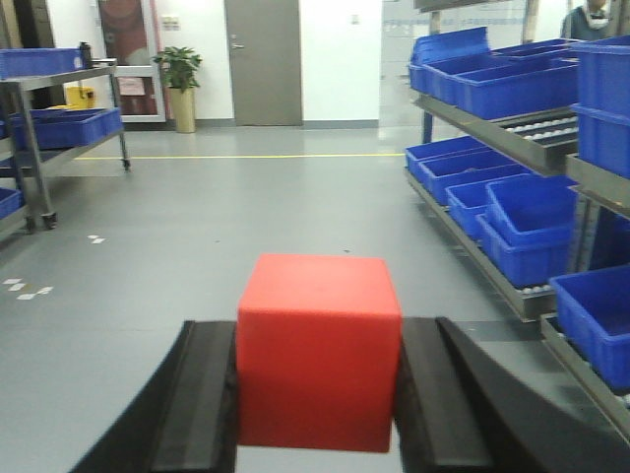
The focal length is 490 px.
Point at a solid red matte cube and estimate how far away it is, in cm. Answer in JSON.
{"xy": [318, 327], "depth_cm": 10.2}
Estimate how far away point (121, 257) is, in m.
2.46
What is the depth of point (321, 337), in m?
0.10
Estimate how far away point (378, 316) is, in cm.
10.1
